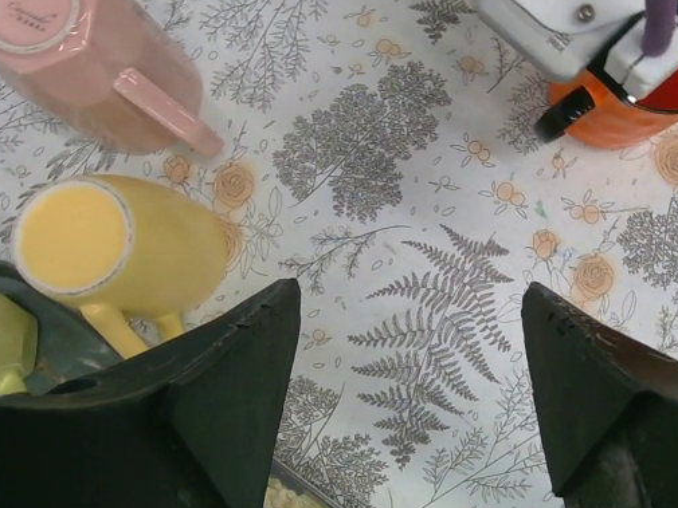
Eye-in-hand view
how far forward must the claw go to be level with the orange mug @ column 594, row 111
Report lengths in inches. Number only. 6.7
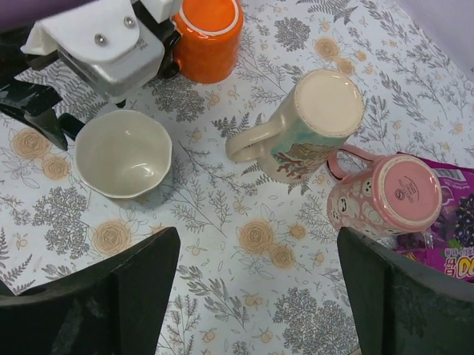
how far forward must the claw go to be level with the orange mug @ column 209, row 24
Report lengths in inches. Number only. 11.8
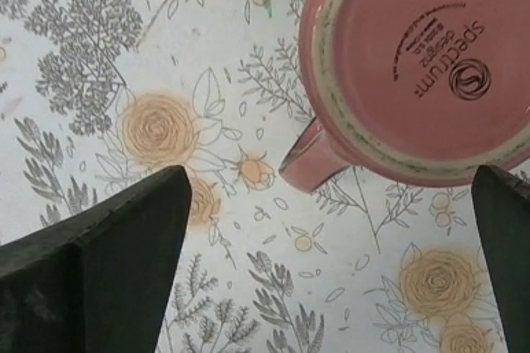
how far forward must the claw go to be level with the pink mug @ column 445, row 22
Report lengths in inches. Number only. 1.5
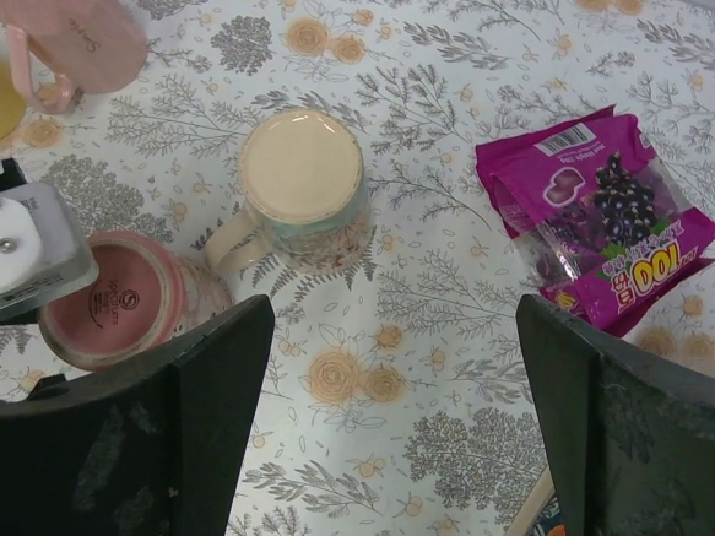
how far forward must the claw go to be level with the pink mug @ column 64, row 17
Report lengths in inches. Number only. 10.7
